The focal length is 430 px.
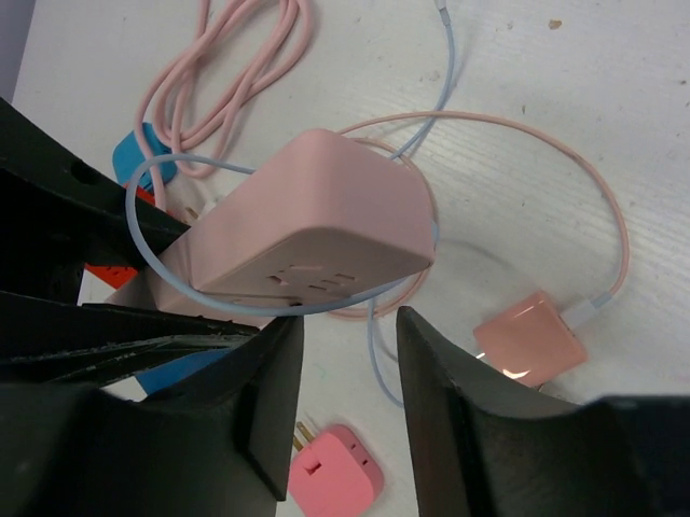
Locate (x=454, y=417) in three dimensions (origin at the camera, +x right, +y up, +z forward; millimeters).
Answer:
(15, -23, 63)

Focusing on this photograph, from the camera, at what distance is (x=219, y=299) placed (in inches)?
5.00

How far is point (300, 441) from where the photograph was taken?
31.8cm

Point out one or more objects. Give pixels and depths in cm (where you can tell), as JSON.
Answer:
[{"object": "pink plug", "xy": [334, 479], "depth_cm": 28.6}, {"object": "thin blue-grey cable", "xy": [372, 357]}]

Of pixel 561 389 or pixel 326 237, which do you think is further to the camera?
pixel 561 389

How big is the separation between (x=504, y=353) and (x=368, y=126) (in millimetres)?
170

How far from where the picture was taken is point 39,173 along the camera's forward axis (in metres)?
0.123

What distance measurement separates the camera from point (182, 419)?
46 millimetres

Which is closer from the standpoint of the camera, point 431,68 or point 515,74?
point 515,74

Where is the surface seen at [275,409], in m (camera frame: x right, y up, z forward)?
(-0.018, -0.032, 0.095)

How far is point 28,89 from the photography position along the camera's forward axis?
1.628 ft

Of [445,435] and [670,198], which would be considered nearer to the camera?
[445,435]

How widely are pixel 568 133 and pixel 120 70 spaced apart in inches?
16.17

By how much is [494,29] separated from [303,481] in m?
0.320

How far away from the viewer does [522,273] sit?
0.243 m

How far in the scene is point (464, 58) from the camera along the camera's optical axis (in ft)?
0.838

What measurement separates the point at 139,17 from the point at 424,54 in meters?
0.298

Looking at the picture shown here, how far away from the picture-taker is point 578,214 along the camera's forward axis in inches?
8.98
